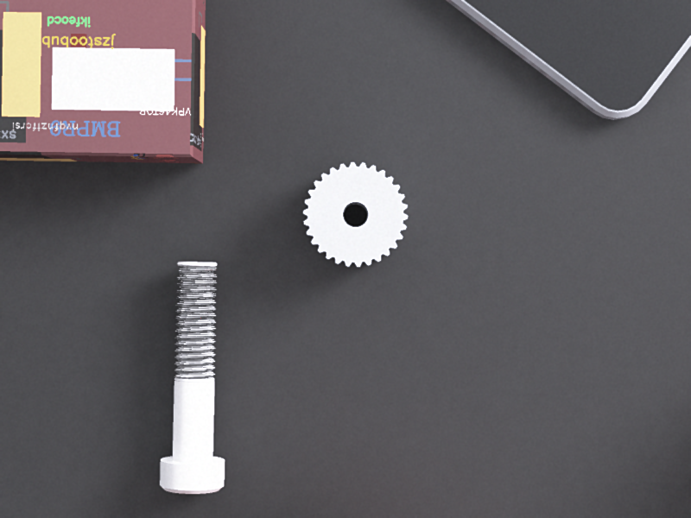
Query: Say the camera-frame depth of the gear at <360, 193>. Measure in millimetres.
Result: That's 394 mm.
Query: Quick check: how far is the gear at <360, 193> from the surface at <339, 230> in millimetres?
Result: It's about 12 mm.
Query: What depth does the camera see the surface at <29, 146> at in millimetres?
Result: Its depth is about 387 mm.
